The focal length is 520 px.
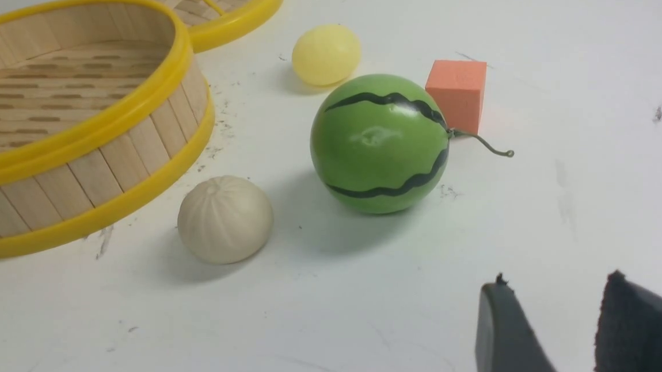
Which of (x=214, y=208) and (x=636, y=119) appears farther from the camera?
(x=636, y=119)

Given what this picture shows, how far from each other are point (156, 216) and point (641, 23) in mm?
392

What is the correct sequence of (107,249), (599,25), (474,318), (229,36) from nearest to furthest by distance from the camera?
(474,318) < (107,249) < (599,25) < (229,36)

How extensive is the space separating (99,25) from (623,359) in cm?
44.9

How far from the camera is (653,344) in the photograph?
0.277ft

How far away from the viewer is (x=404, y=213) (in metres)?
0.301

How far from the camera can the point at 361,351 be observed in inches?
9.52

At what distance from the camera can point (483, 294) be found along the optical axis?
102mm

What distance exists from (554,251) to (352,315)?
0.358 feet

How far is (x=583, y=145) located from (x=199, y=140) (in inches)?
9.89

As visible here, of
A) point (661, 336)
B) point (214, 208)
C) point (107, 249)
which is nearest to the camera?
point (661, 336)

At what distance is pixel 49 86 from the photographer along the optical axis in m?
0.406

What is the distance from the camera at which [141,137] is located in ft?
1.040

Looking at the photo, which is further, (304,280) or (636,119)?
(636,119)

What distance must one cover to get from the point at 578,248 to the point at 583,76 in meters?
0.164

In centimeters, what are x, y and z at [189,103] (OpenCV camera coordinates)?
(-9.3, -5.4, 34.8)

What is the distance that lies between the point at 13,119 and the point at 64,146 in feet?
0.405

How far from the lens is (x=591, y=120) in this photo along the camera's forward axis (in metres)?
0.336

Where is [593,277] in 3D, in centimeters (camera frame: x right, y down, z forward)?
(12.8, 4.5, 25.1)

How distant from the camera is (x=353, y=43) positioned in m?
0.392

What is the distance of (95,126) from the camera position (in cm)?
29.2

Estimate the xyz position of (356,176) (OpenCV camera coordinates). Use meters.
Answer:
(0.013, -0.005, 0.259)

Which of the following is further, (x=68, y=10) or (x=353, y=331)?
(x=68, y=10)
